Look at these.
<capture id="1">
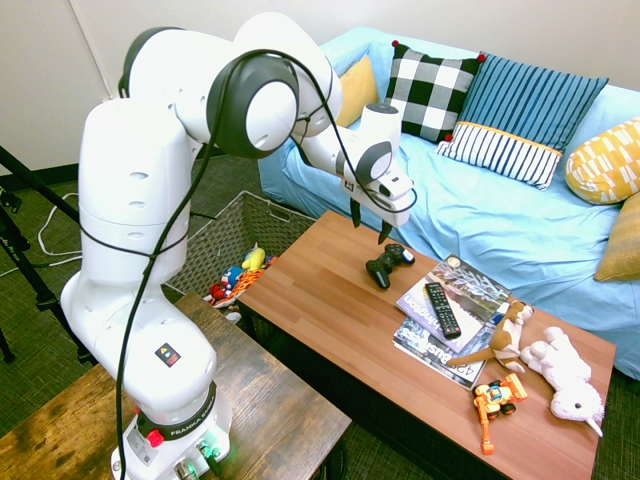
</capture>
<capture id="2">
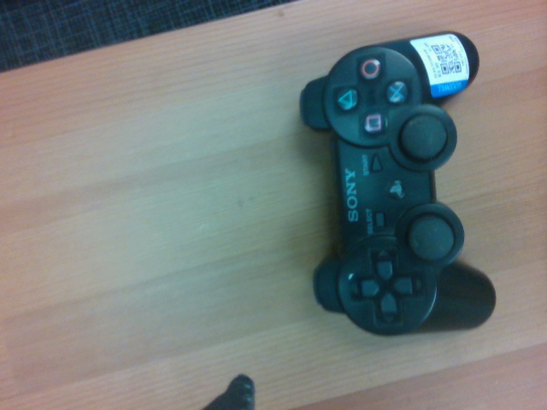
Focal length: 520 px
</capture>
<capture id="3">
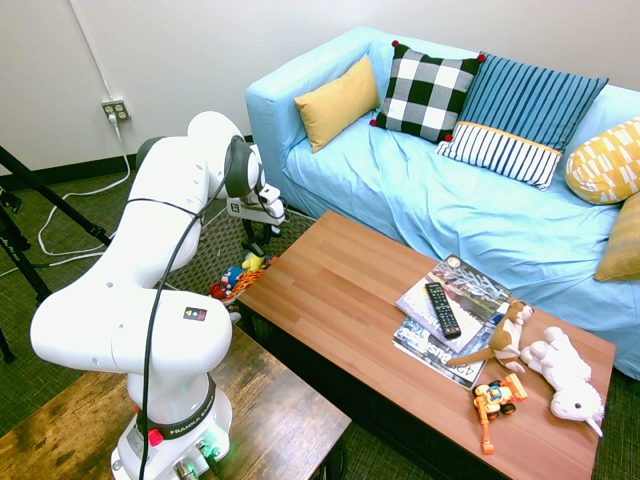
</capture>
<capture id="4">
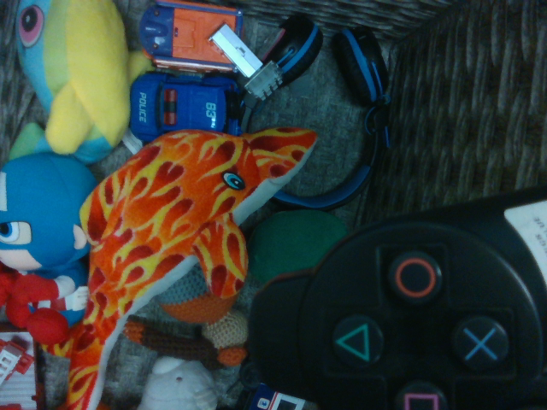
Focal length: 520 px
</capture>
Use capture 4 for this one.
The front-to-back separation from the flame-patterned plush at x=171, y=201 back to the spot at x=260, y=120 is 10.3 cm.
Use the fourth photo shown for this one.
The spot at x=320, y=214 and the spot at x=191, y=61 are 16.0 cm apart.
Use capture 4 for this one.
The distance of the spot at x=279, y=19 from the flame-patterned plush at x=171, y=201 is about 18.0 cm.
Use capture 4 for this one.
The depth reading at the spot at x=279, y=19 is 42.4 cm.
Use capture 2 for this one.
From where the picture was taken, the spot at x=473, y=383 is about 28.4 cm away.
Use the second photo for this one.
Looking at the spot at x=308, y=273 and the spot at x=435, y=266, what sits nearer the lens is the spot at x=435, y=266.
